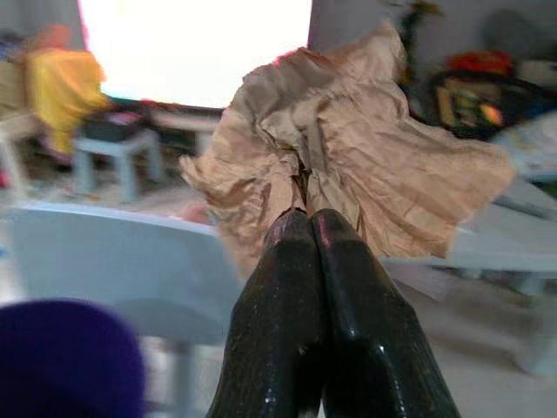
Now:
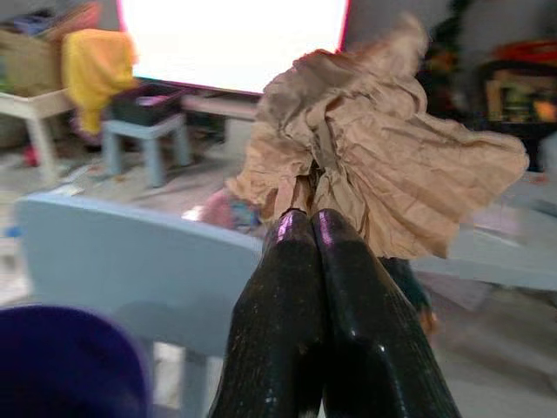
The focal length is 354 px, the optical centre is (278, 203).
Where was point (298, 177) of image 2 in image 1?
moved
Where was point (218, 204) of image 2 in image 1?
[194, 215]
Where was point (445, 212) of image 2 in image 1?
moved
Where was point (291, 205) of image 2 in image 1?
moved
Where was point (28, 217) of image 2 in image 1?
[19, 226]
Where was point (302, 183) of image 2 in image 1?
moved
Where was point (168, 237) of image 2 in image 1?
[156, 235]
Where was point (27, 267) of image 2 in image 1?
[17, 276]
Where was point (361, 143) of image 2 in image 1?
moved
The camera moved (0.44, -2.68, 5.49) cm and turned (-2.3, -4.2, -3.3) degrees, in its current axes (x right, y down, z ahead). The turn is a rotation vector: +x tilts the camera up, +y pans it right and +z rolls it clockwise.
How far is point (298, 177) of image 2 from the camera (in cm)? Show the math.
In image 1: it moved, so can't triangulate
Depth: about 13.3 cm
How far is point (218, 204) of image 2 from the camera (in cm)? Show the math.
In image 1: (194, 215)
Lens distortion: small
With the camera's turn undone = (194, 215) rotated by (2.3, 4.2, 3.3) degrees = (221, 197)
Disparity in y = 197 - 204 = -7 px, too small to triangulate
Depth: about 117.5 cm
